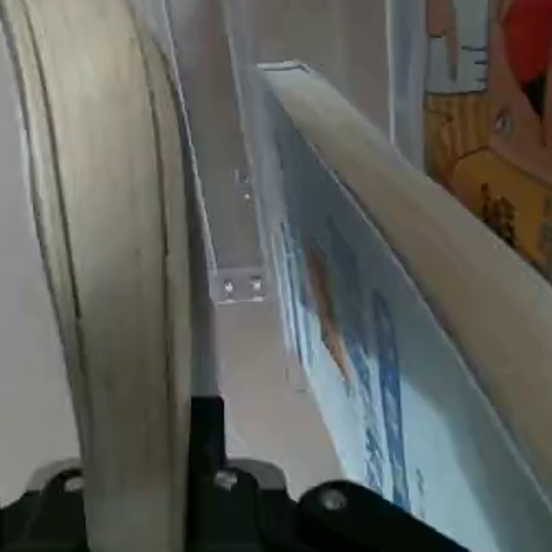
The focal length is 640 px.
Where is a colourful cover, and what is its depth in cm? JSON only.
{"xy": [551, 50], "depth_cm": 11.7}
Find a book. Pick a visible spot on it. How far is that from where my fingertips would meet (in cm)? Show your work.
Where the fingertips would meet: pixel (171, 422), depth ≈ 15.6 cm
Book: pixel (91, 213), depth ≈ 9.1 cm
Forward = object depth − fingertip depth = 9.1 − 15.6 = -6.5 cm
Right of the fingertips ≈ -0.8 cm
Down from the fingertips ≈ -5.3 cm
Total distance = √(forward² + right² + down²) = √((-6.5)² + (-0.8)² + (-5.3)²) = 8.4 cm
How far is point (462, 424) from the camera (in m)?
0.129
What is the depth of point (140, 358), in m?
0.096
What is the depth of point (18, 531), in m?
0.098
